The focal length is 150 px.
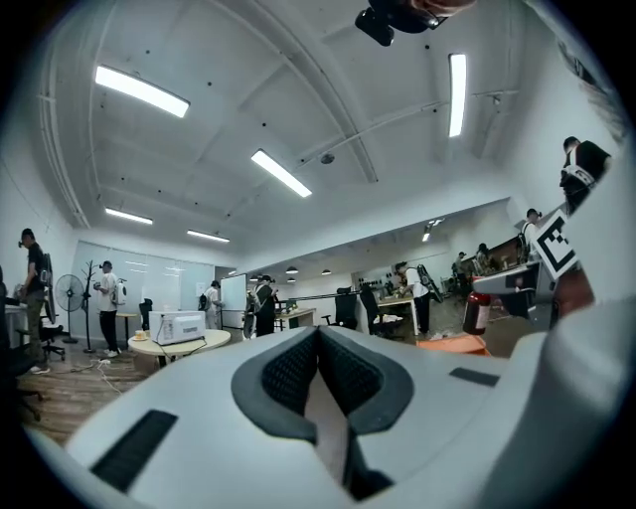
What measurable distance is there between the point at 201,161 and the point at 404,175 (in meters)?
4.279

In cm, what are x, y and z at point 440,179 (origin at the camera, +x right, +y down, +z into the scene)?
(258.3, -155.7, 243.0)

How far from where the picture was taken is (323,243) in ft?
12.237

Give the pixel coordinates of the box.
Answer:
[452,344]

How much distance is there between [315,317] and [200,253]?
4.224 meters

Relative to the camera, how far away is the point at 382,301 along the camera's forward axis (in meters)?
3.138

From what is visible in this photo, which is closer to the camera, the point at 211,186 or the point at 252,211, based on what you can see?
the point at 211,186

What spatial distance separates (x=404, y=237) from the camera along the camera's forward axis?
5.075m

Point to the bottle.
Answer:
[478, 310]

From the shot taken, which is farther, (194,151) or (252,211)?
(252,211)

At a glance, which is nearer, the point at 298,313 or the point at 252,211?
the point at 298,313

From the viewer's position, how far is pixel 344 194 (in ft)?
11.795

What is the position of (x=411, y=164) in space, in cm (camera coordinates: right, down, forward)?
(213.9, -201.9, 277.4)

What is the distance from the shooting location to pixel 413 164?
9.046ft

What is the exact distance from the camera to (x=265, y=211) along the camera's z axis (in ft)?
14.195

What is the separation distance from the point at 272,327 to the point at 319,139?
355.1 cm

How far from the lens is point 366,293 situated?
2718 mm

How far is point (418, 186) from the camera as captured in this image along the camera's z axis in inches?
105.39

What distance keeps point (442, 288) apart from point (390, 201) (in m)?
3.905
